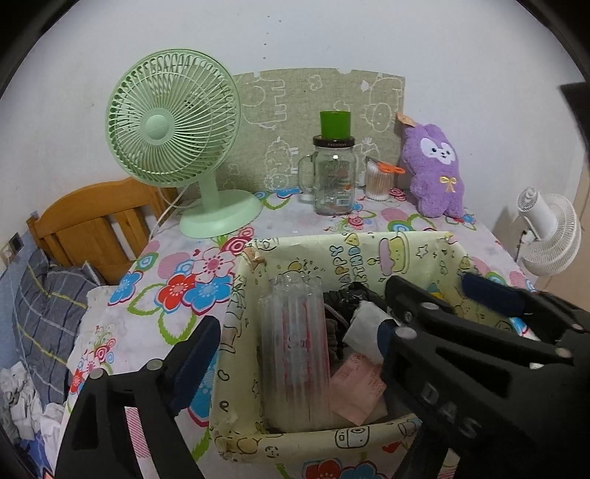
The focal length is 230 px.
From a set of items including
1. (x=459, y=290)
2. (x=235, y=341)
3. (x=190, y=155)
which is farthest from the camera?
(x=190, y=155)

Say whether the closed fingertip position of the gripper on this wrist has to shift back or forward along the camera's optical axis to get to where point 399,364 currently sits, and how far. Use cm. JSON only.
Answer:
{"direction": "back", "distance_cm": 7.0}

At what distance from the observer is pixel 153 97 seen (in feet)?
0.620

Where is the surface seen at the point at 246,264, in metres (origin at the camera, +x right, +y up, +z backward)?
(-0.038, -0.005, -0.168)

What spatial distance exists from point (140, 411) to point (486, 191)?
0.817m

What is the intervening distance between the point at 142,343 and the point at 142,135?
0.268 m

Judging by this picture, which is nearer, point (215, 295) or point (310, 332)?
point (310, 332)

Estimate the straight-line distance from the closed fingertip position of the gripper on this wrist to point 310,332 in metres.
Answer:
0.021

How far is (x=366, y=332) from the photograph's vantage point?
15.2 centimetres

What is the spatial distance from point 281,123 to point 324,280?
1.259ft

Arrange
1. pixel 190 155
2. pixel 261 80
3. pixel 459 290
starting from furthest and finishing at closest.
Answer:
1. pixel 261 80
2. pixel 190 155
3. pixel 459 290

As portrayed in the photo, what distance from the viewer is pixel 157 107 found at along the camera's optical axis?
198mm

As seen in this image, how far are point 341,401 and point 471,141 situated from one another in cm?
66.2

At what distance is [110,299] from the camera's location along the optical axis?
0.269m

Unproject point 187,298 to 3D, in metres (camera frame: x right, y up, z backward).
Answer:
(-0.144, -0.053, -0.270)

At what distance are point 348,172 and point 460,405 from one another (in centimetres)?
37.2

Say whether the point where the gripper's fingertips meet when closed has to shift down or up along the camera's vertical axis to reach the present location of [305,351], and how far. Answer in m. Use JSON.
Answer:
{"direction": "down", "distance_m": 0.026}

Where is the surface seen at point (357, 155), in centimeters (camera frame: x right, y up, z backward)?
(13.7, 23.6, -47.0)

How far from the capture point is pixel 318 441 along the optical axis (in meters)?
0.073

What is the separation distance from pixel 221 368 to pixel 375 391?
0.107 metres

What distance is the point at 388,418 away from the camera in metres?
0.127

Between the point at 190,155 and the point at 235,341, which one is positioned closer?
the point at 235,341

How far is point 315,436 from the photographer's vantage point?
7.7 cm

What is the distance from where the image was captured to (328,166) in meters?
0.351

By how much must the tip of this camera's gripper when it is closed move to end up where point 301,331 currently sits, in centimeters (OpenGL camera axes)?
(0.3, -1.3, -1.3)

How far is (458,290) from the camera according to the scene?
0.163 metres

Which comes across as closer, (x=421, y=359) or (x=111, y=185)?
(x=421, y=359)
